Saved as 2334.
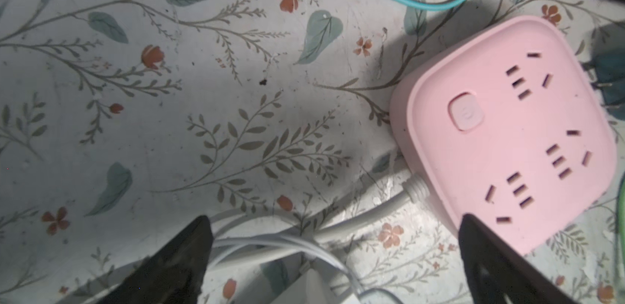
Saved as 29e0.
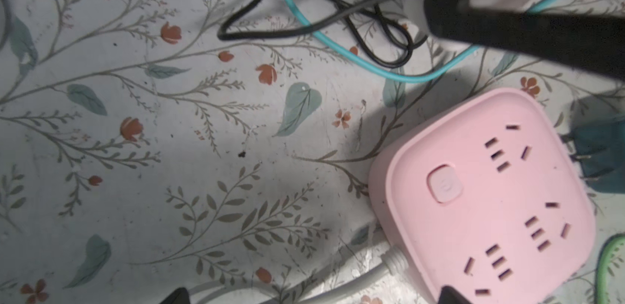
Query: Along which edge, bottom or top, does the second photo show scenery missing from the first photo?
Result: top
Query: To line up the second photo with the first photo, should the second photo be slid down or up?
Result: up
